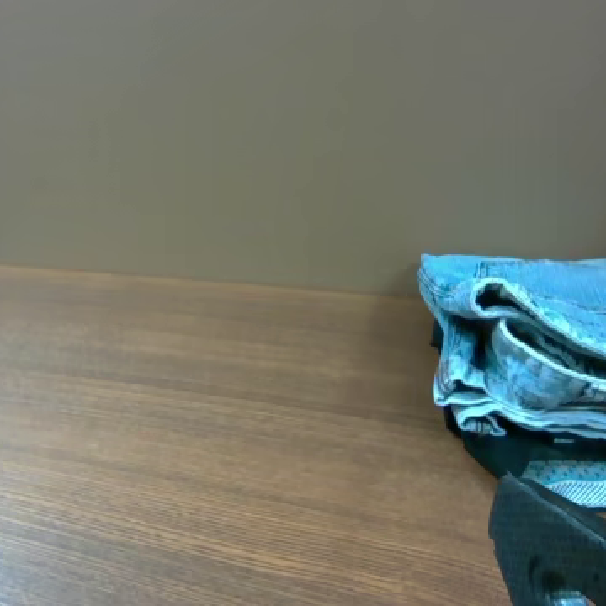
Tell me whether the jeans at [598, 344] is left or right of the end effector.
Right
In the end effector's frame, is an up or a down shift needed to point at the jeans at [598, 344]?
Down
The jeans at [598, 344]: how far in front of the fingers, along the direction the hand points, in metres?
0.210 m
